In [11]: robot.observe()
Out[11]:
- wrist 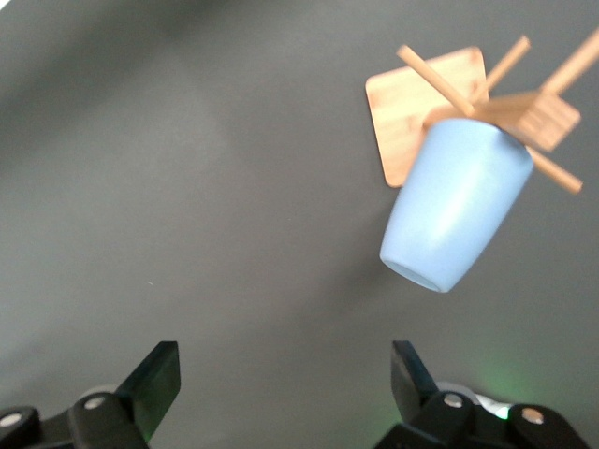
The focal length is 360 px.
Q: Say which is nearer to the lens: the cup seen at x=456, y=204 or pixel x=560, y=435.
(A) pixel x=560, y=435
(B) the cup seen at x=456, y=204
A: (A)
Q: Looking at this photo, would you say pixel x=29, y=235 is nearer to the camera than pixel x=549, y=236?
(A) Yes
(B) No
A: (B)
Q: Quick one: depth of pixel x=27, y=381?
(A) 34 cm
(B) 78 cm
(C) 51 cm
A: (B)
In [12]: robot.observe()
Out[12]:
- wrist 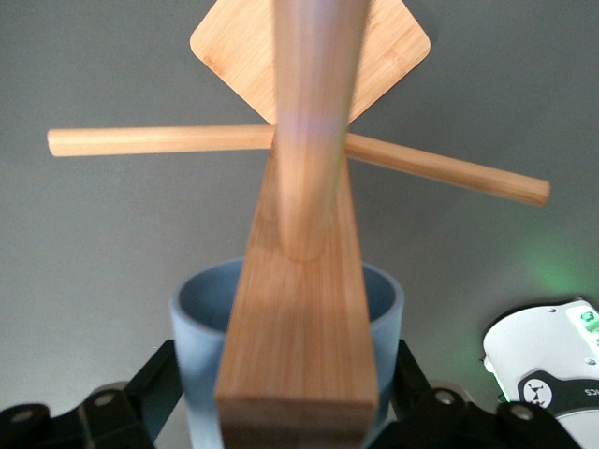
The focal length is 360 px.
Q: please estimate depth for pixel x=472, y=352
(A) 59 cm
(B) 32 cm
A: (A)
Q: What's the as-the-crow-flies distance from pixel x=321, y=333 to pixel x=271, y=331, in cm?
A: 1 cm.
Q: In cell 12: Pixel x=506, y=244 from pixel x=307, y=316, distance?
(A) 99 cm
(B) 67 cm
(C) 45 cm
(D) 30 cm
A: (C)
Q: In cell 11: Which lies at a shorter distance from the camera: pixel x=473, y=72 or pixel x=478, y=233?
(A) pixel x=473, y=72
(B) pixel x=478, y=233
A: (B)
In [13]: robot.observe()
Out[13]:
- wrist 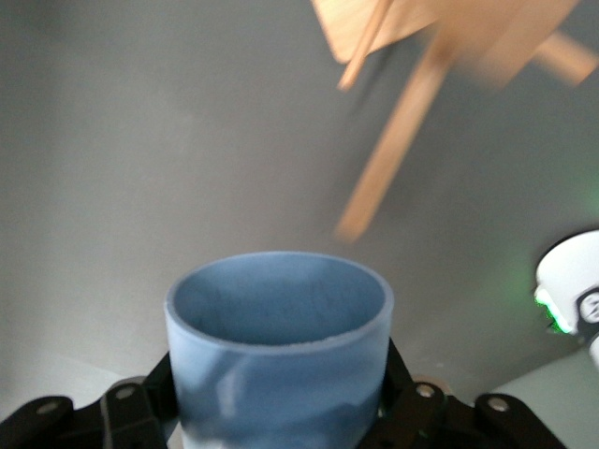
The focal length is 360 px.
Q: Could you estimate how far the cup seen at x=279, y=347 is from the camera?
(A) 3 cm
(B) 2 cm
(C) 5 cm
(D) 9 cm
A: (D)
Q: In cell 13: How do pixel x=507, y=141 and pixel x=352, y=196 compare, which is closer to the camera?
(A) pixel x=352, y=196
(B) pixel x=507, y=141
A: (B)
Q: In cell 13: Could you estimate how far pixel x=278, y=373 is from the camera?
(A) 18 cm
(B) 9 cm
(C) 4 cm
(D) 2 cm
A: (B)
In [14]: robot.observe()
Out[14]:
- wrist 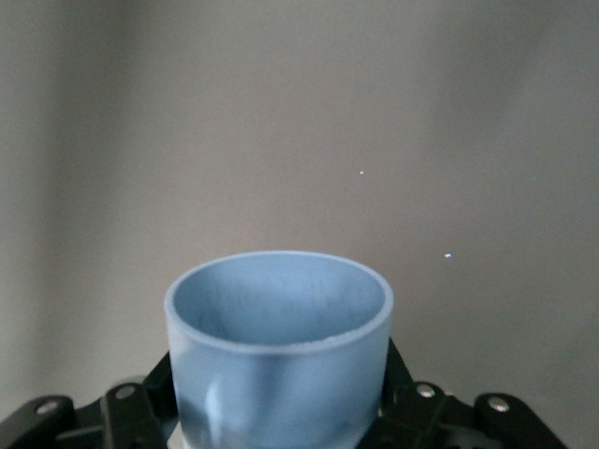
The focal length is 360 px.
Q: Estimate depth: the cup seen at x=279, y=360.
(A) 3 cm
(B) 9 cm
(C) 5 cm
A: (B)
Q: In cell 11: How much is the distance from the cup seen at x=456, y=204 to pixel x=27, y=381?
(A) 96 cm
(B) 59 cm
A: (A)
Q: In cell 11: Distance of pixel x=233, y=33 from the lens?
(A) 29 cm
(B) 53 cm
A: (B)
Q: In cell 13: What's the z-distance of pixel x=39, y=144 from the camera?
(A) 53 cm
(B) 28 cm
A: (A)
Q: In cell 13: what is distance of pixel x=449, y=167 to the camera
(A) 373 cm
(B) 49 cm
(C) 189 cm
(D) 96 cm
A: (B)
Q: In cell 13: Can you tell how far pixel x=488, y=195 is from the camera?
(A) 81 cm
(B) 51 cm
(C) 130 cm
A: (B)
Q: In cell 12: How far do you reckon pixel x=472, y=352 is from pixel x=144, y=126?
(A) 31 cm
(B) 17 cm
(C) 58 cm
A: (C)
